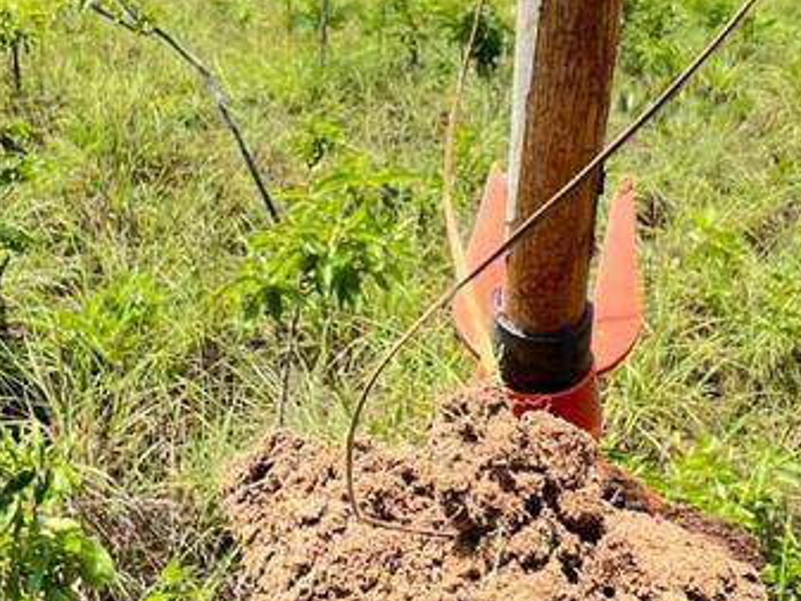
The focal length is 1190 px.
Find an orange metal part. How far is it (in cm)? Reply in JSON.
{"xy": [604, 298], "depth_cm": 47.8}
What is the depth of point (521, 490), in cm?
40.3
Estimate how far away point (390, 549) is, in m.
0.41
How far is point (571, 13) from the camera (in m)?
0.38
